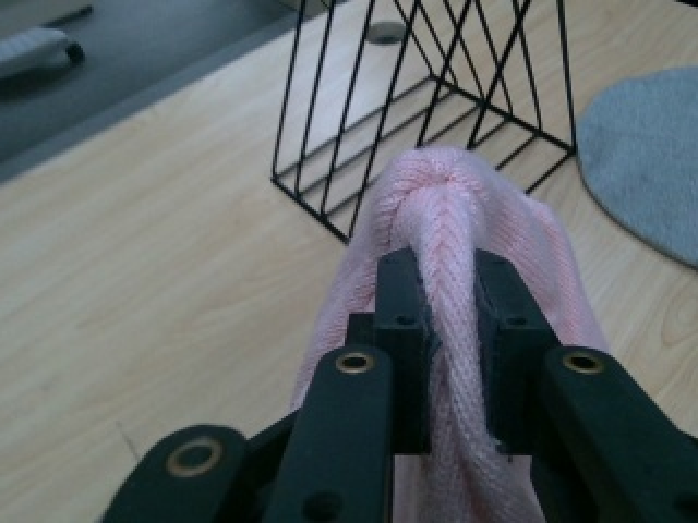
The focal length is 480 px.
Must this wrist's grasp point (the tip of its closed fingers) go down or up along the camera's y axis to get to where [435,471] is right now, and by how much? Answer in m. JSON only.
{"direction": "down", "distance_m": 0.031}

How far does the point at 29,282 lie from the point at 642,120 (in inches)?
19.34

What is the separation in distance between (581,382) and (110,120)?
5.398 feet

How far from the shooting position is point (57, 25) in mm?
1842

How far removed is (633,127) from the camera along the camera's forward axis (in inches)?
14.60

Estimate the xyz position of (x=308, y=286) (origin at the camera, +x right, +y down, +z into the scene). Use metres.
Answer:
(-0.027, 0.017, 0.327)

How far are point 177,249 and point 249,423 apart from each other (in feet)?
0.486

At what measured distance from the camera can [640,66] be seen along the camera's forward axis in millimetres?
424

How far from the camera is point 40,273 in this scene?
0.362m

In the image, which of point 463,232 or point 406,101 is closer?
point 463,232

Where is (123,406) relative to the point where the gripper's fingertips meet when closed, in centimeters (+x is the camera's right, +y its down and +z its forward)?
(-15.4, 7.9, 18.2)

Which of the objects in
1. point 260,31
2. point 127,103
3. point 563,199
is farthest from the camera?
point 260,31

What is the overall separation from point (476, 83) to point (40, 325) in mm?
384

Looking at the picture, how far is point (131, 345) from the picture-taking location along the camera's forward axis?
0.318 m

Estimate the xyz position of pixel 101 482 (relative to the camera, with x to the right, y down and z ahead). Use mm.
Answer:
(-134, 121, 270)

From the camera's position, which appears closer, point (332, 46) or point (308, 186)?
point (308, 186)

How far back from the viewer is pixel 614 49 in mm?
445

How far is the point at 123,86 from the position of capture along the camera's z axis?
5.137 ft

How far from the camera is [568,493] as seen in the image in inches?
2.51

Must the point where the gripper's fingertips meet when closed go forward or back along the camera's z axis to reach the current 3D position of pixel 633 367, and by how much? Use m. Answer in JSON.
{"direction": "forward", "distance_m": 0.152}

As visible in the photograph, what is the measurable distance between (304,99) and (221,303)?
22.4 centimetres

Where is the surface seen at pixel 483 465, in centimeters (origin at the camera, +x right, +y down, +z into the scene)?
(2.3, 3.6, 8.0)

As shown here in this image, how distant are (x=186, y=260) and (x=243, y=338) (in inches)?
3.24

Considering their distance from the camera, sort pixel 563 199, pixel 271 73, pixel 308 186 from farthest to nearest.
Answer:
pixel 271 73 → pixel 308 186 → pixel 563 199

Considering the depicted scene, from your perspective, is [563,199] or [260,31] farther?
[260,31]

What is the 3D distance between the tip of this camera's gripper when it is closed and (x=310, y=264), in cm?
23.0

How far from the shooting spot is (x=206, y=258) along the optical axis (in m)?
0.352
